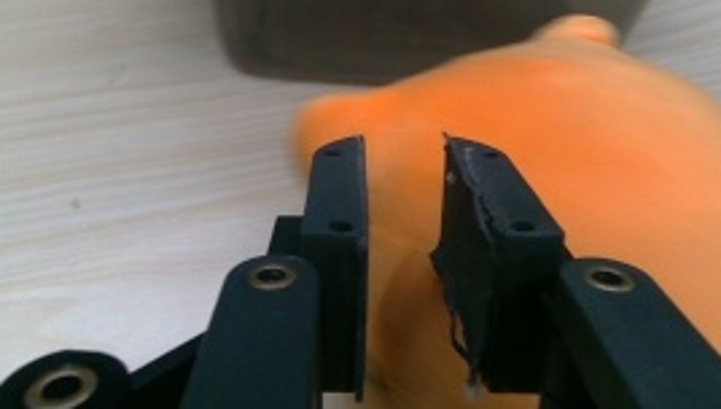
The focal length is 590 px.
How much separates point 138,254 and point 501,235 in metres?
0.183

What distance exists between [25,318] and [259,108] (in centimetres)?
13.2

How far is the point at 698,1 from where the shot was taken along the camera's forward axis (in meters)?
0.364

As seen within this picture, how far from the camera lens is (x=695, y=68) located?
1.050 ft

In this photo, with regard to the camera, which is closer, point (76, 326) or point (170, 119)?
point (76, 326)

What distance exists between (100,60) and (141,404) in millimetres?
272

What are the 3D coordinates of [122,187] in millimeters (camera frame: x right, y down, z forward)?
(-100, -8, 245)

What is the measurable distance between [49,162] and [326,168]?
0.203 metres

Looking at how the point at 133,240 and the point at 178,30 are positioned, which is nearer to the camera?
the point at 133,240

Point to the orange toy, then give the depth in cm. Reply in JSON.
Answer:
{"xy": [620, 227], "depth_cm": 11.6}

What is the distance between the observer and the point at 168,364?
0.067 m

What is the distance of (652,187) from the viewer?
0.418 feet

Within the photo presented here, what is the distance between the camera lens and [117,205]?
0.239 meters

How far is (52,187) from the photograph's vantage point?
9.54 inches

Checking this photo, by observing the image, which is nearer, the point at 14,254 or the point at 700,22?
the point at 14,254

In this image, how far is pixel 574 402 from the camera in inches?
2.91

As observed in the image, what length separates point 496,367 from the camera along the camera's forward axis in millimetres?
83

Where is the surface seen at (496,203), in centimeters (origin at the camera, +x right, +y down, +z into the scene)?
(1.9, 0.0, 8.4)
